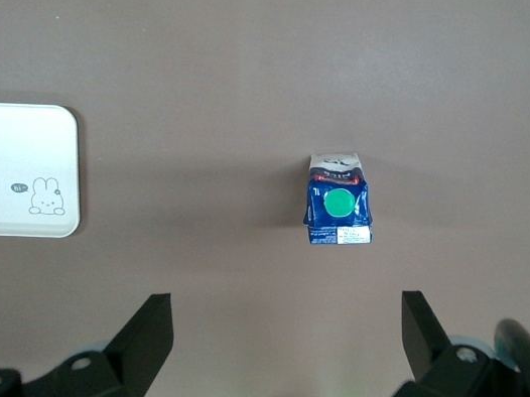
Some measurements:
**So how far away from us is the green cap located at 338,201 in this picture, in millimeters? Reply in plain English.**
The camera sees the green cap located at 338,201 at a depth of 441 millimeters.

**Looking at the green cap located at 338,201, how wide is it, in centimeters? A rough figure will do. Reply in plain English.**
The estimated width of the green cap located at 338,201 is 3 centimeters.

